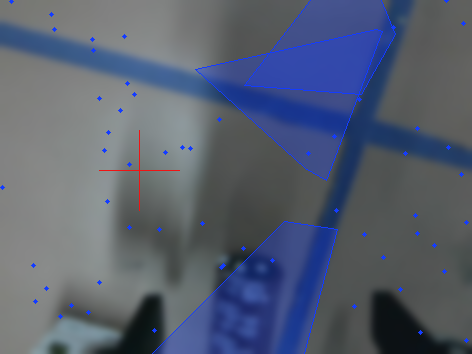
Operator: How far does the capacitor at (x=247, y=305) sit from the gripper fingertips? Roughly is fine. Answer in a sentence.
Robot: That's about 2 cm.
